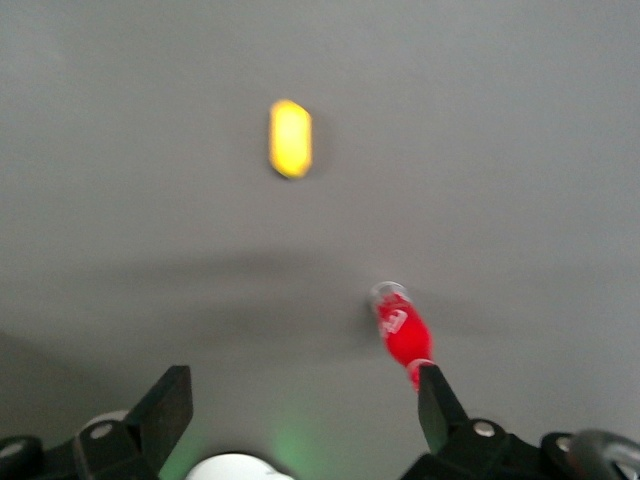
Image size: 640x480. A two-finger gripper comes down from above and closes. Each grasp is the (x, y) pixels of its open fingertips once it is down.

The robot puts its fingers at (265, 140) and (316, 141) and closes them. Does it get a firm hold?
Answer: Yes

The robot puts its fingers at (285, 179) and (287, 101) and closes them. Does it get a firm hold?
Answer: Yes

